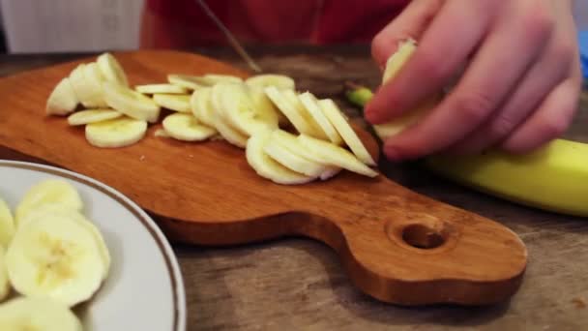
The estimated length of the hole in cutting board @ column 422, row 236 is 1.8cm.
The estimated width of the banana slice @ column 55, row 260 is 3.5cm.
The length of the pile of banana slice @ column 218, row 114 is about 15.5cm.
Measured in 3D, the distance from the banana slice @ column 55, row 260 to the hole in cutting board @ column 422, row 236 is 15.0cm.
Of the banana slice @ column 55, row 260 and the pile of banana slice @ column 218, row 114, the shallower in depth is the banana slice.
